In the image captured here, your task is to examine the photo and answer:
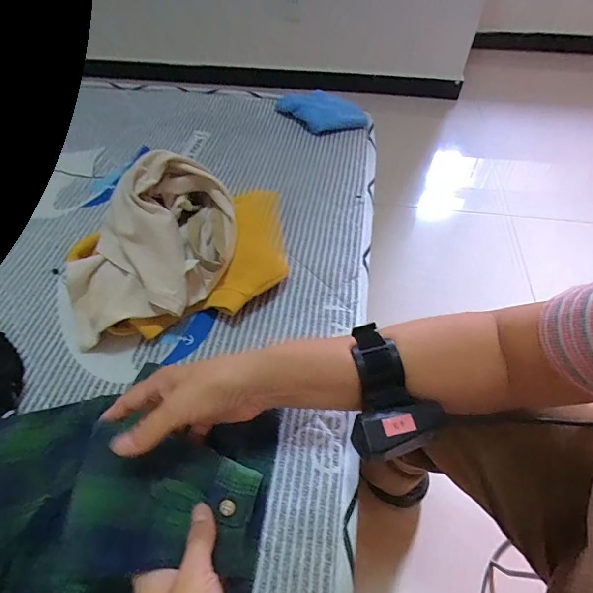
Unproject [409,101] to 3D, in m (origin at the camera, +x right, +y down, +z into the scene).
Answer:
(0.550, -0.952, 1.827)

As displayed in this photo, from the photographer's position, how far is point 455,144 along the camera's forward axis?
237.9 cm

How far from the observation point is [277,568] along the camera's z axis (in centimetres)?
29.9

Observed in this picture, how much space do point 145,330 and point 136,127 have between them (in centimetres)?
48.2

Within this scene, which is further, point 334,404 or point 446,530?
point 446,530

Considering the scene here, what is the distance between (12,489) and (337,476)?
271mm

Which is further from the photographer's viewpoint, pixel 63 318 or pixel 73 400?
pixel 63 318

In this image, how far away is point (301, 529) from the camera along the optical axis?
314mm

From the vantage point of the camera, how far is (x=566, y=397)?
28.5 centimetres

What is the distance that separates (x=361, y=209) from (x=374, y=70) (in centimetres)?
160.7

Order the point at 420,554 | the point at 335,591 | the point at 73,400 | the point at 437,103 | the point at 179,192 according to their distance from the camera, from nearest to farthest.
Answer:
the point at 335,591 → the point at 73,400 → the point at 179,192 → the point at 420,554 → the point at 437,103

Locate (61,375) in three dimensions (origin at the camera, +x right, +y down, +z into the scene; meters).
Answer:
(-0.253, 0.086, 0.404)

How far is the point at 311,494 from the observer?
1.081ft

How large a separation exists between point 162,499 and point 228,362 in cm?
11.5

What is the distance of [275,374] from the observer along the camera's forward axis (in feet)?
0.930

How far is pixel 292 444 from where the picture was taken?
13.99 inches

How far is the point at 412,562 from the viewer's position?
0.666 metres

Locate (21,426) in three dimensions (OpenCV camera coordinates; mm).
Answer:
(-251, 119, 342)

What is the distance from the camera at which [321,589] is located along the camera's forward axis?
11.52 inches

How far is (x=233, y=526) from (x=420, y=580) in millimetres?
555

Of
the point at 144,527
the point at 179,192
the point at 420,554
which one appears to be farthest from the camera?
the point at 420,554

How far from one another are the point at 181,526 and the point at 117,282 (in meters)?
0.260

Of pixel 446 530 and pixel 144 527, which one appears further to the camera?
pixel 446 530
